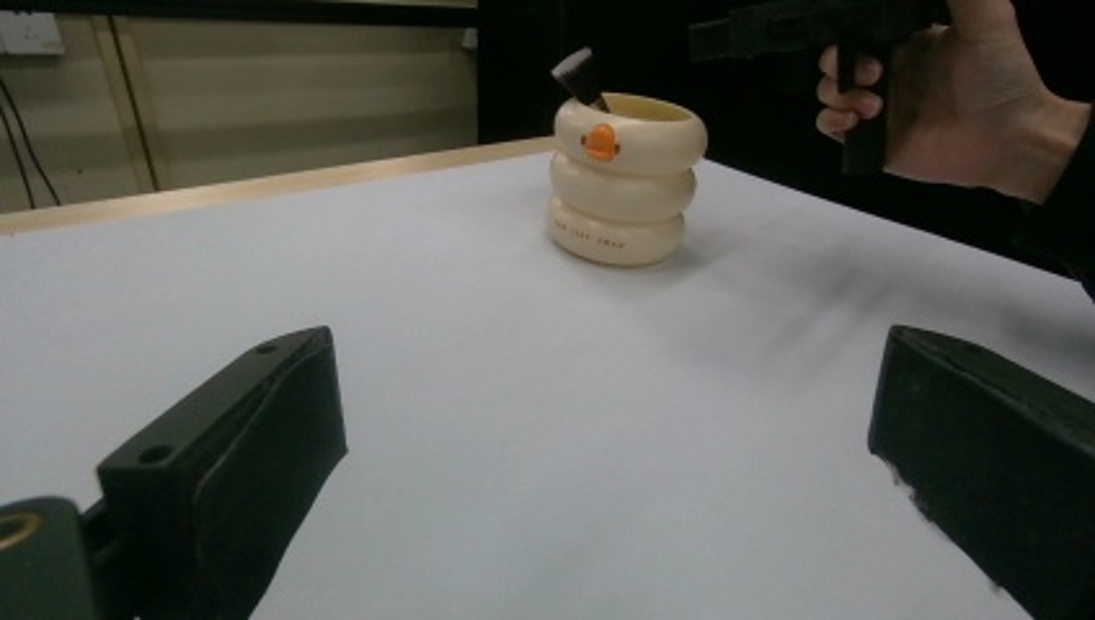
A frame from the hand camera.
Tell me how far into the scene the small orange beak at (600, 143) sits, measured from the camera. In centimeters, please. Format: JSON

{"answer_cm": 34.0}

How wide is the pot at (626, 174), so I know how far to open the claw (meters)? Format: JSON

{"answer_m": 0.097}

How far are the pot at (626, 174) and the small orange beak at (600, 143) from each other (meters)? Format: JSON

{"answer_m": 0.026}

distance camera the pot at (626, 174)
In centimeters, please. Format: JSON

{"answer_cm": 35.1}

